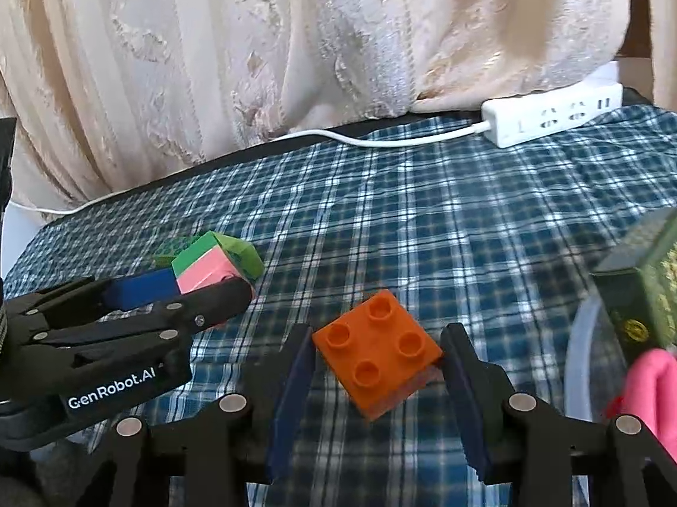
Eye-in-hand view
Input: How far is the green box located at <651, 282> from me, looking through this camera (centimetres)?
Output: ~12.7 cm
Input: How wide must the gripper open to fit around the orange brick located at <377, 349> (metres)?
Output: ~0.030 m
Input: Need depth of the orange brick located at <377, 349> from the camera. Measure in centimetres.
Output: ~10.8 cm
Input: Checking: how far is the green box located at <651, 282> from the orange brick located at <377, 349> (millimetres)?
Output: ~120 mm
